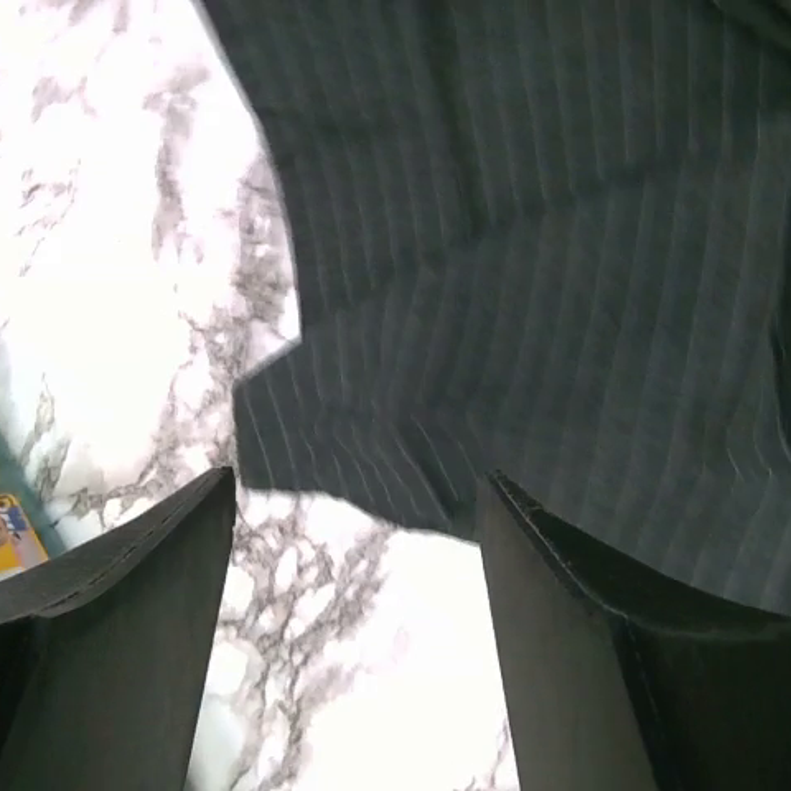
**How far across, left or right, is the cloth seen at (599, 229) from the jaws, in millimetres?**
right 98mm

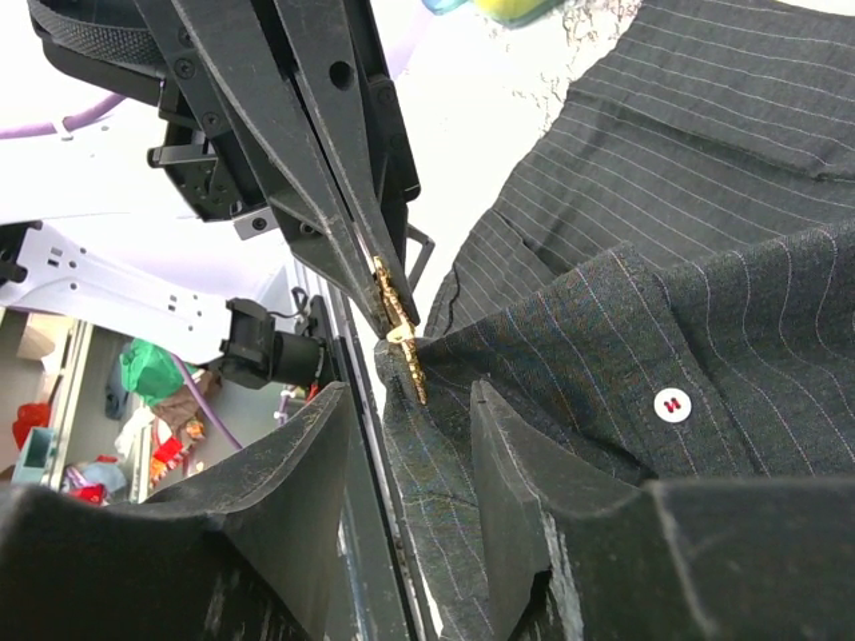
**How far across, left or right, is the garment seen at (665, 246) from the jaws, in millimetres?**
right 154mm

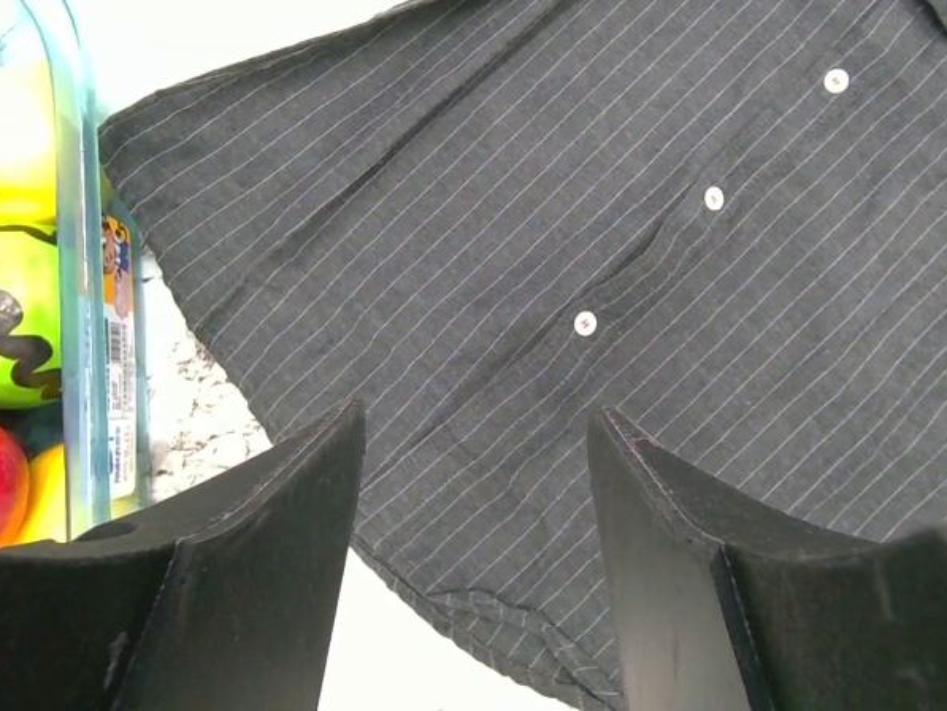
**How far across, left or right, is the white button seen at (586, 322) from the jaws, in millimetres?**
right 48mm

